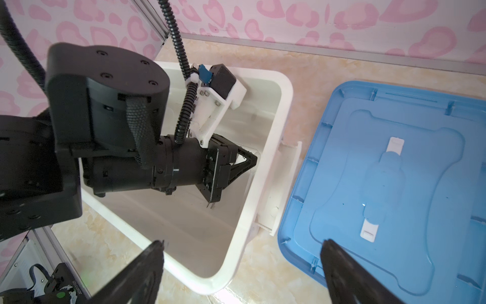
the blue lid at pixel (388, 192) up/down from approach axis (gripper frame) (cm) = down: 9
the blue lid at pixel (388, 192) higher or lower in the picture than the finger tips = higher
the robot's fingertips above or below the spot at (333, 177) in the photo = below
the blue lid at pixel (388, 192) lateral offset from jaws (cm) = right: 23
